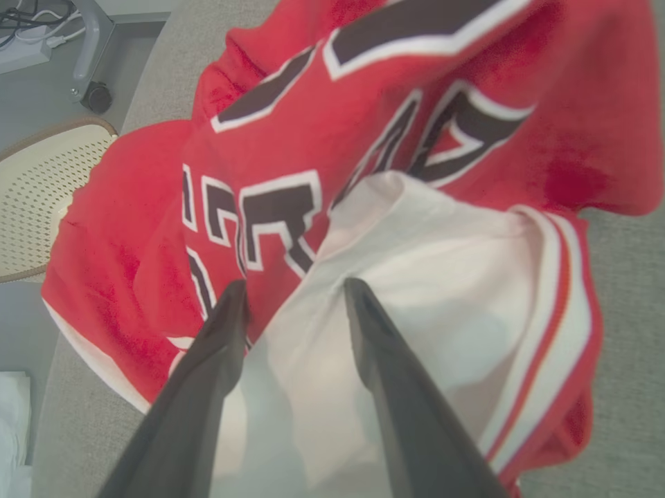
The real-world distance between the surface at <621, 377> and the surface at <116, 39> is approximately one thousand thirty-six millimetres.
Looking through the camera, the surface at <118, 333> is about one hundred eighty-two millimetres away.
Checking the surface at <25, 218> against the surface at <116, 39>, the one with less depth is the surface at <25, 218>.
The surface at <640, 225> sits one hundred sixty-two millimetres from the camera.
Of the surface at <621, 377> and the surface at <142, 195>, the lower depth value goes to the surface at <621, 377>.
